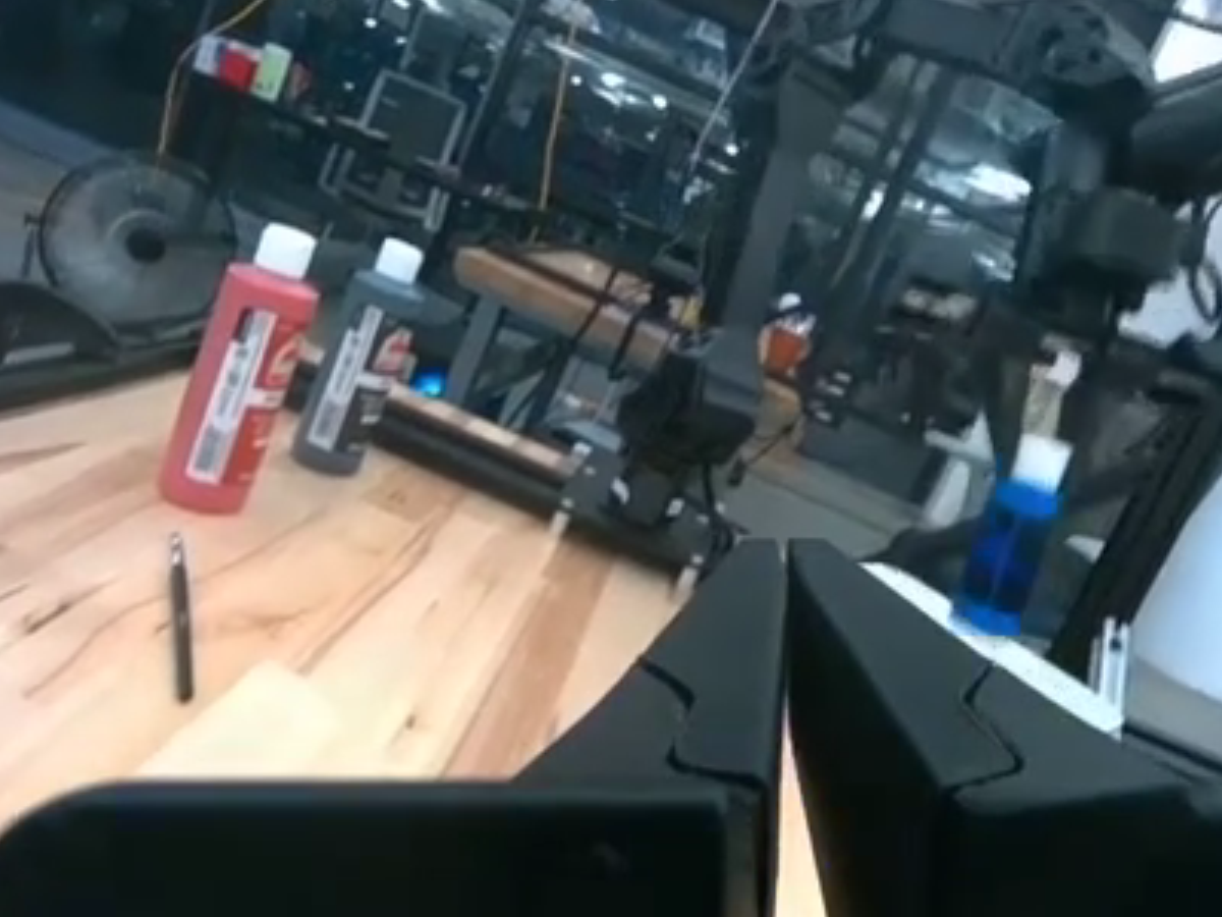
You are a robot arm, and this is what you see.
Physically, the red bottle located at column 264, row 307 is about 0.166 metres in length.
